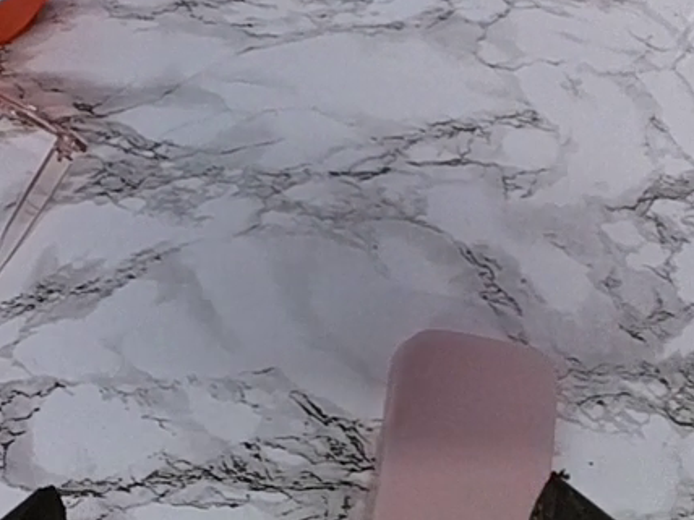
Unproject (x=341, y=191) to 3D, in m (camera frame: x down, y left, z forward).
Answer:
(-0.033, 0.003, 0.271)

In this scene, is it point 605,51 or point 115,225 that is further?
point 605,51

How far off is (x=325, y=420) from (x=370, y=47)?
0.673 ft

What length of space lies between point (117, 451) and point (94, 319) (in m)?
0.06

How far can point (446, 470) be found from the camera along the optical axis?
0.652 ft

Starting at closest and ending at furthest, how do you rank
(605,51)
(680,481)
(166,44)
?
1. (680,481)
2. (166,44)
3. (605,51)

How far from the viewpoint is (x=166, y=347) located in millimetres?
238

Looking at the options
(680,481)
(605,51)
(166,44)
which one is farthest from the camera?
(605,51)

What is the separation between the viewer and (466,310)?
0.26m

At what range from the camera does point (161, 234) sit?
25.7 centimetres

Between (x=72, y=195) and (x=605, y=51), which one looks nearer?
(x=72, y=195)

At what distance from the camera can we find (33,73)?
0.940ft

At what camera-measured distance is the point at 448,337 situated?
0.711 ft

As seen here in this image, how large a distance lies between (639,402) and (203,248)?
224 millimetres

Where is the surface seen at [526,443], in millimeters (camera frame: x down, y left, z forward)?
(71, -71, 205)

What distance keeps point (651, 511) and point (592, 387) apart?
0.230ft

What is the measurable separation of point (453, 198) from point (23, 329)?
22.0 centimetres

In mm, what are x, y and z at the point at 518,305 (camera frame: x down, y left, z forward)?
(22, -81, 257)

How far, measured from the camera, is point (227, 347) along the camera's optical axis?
0.24 m

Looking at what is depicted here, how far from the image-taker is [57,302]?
0.24 meters

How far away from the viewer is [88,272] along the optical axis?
247 millimetres

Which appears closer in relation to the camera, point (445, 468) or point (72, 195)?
point (445, 468)

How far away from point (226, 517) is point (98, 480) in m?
0.06
